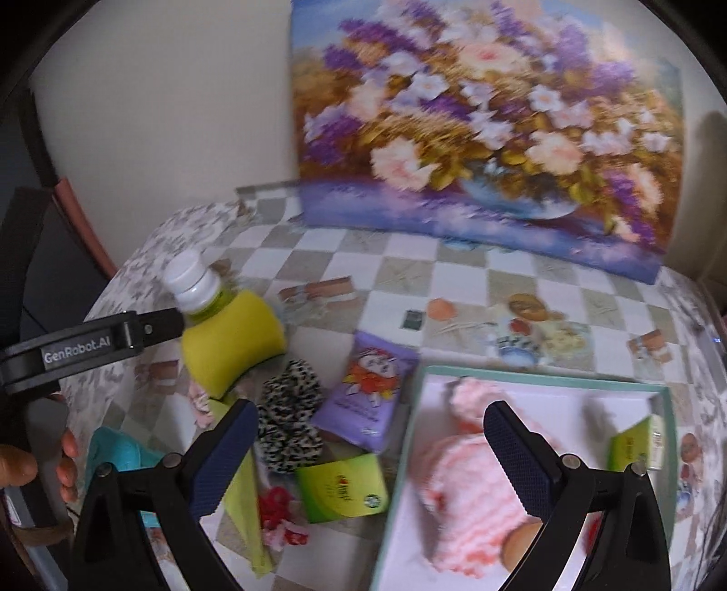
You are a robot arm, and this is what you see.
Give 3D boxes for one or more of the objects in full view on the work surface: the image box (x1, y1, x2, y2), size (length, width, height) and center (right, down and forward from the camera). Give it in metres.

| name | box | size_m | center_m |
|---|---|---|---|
| purple snack packet | [311, 331, 419, 453] | [0.098, 0.061, 0.020] | [0.004, 0.081, 0.233] |

